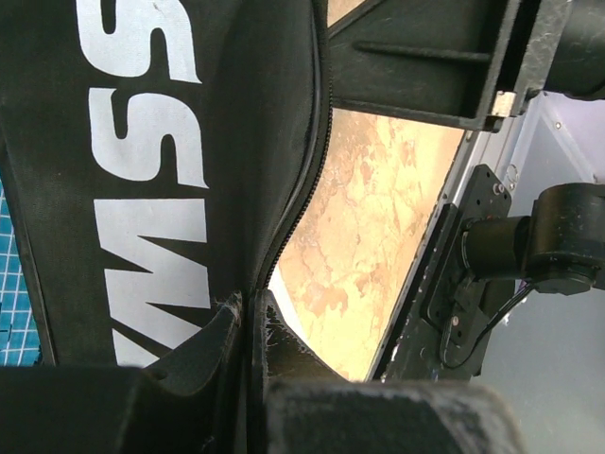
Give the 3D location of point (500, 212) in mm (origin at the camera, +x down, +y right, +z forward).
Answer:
(-17, 231, 490)

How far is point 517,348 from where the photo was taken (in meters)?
0.495

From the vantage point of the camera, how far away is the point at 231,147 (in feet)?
0.533

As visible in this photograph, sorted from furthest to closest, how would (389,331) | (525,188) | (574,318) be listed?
(574,318), (525,188), (389,331)

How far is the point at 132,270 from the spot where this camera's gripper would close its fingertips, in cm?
6.9

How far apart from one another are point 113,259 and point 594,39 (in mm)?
218

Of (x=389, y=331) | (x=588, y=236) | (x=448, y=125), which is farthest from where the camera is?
(x=389, y=331)

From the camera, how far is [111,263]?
0.602 ft

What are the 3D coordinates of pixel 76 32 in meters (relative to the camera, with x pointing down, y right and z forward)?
(-0.087, -0.101, 0.175)

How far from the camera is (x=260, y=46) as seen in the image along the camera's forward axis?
0.152 metres

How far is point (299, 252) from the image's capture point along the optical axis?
0.331 m

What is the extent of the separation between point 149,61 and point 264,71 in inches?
2.09

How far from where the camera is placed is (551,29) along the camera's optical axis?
0.151 metres

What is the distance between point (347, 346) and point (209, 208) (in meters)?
0.229

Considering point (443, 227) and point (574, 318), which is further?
point (574, 318)

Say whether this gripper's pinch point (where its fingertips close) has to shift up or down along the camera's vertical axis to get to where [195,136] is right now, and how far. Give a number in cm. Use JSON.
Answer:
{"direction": "up", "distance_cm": 6.4}

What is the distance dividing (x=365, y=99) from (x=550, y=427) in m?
0.554

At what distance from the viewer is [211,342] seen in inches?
3.64

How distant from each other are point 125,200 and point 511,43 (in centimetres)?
16.9

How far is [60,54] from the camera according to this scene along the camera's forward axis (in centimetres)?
17.9

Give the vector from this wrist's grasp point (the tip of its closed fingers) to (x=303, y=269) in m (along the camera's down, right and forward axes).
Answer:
(0.008, 0.018, 0.186)

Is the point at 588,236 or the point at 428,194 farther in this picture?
the point at 428,194

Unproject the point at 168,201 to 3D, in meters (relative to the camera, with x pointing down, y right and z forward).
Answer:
(-0.011, -0.058, 0.172)

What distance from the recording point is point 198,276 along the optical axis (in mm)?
172

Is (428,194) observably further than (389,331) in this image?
Yes

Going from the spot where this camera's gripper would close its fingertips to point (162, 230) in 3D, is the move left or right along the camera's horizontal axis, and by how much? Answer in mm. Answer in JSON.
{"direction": "left", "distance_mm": 44}
